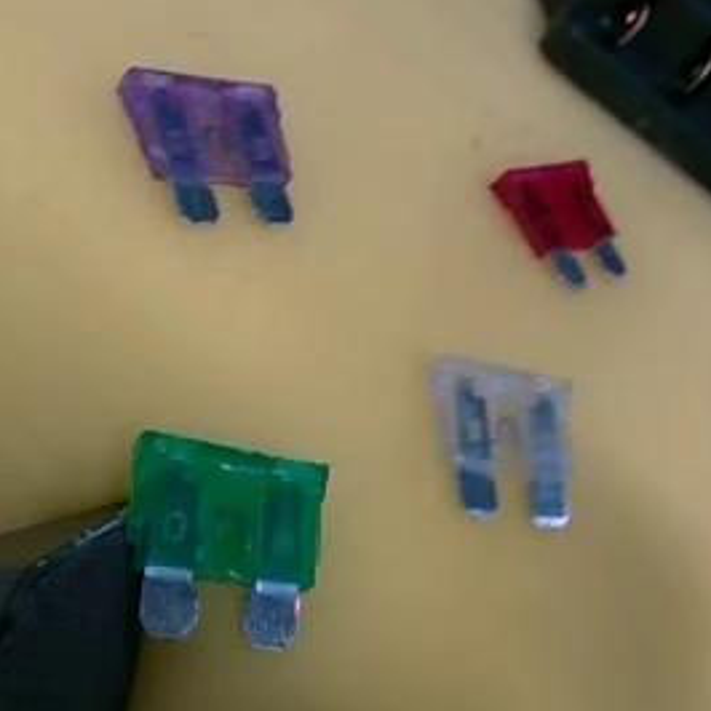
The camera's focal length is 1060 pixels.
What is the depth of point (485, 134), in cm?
16.1
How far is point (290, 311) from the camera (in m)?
0.120
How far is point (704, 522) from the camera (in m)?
0.138
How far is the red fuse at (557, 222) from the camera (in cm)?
14.9
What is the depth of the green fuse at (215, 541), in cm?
10.2
